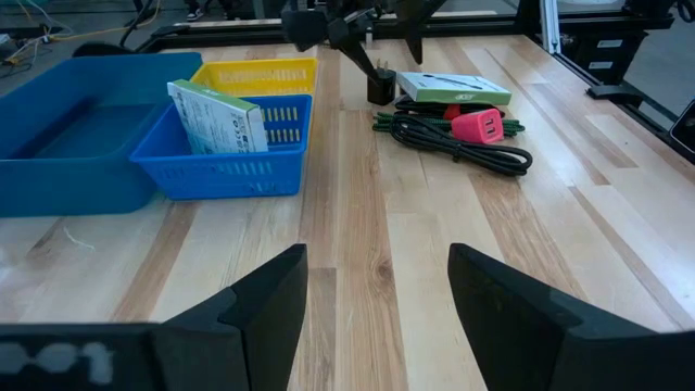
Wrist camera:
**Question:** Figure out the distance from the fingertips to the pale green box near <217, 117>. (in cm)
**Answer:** 26.3 centimeters

